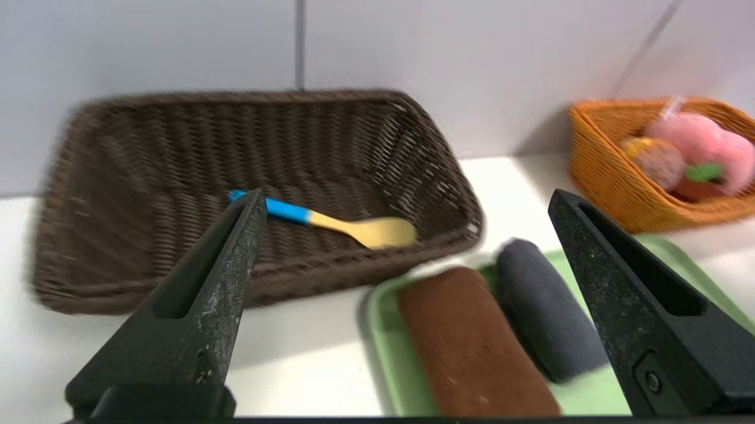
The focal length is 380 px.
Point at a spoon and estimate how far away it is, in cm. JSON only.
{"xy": [381, 233], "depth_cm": 38.0}
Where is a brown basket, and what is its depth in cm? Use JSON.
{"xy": [342, 152], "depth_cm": 41.4}
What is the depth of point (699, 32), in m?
0.467
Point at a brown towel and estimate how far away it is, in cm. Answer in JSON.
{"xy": [486, 380], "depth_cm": 25.2}
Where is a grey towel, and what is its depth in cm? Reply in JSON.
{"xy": [551, 324], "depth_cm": 30.2}
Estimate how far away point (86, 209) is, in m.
0.268
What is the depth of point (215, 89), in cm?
34.0
